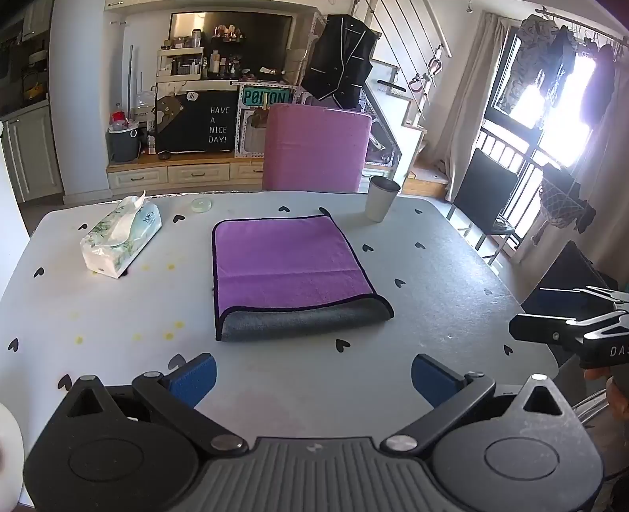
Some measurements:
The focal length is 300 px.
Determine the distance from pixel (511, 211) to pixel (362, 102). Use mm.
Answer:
approx. 1741 mm
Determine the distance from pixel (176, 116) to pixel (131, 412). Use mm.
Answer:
approx. 2231 mm
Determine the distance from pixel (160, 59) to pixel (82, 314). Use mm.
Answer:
approx. 1994 mm
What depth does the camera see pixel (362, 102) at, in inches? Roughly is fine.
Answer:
approx. 81 in
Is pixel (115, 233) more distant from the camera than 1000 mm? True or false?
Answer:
false
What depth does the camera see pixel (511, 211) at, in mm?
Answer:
approx. 2405 mm
